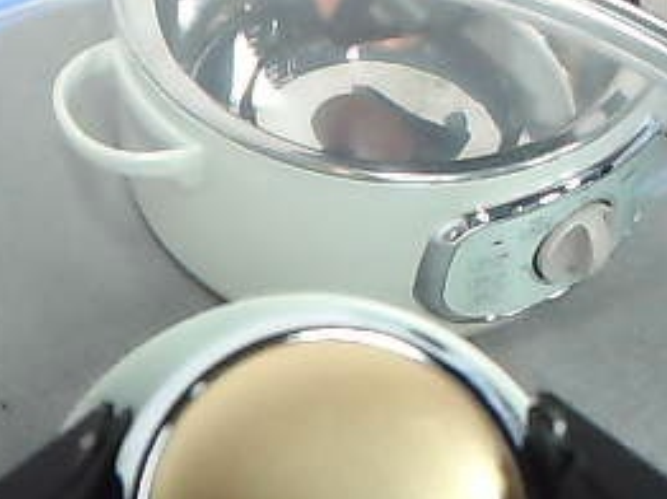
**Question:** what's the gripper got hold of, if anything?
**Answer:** it looks to be holding a round pale green object with a shiny rim and a gold-coloured middle.

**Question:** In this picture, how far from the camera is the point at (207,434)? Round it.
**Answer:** 11cm.

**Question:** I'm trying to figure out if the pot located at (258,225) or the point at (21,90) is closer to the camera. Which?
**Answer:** The pot located at (258,225).

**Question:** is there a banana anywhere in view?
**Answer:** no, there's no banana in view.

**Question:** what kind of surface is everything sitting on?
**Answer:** a plain grey surface

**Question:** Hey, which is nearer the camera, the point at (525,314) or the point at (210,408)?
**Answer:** The point at (210,408).

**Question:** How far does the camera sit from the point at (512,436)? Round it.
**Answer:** 11cm.

